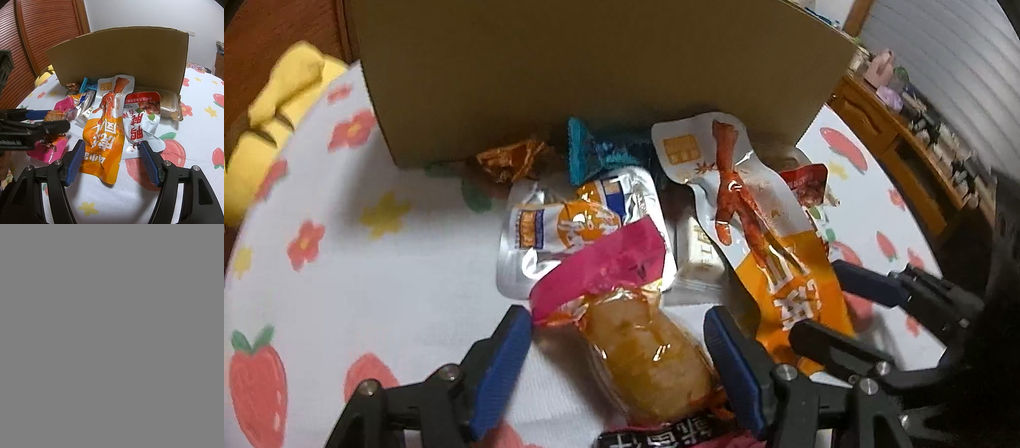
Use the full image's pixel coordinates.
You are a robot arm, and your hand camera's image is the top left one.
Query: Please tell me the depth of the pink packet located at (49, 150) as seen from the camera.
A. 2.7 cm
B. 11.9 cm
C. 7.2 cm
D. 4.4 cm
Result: B
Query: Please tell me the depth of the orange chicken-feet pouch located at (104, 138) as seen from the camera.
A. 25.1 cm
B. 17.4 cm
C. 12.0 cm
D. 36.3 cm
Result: C
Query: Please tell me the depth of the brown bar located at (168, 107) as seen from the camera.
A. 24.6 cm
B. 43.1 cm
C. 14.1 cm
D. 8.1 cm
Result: C
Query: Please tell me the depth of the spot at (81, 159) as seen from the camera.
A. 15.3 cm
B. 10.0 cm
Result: B
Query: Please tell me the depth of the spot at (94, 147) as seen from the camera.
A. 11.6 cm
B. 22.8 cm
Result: A
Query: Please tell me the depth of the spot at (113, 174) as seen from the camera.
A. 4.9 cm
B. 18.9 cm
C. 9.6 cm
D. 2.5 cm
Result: C
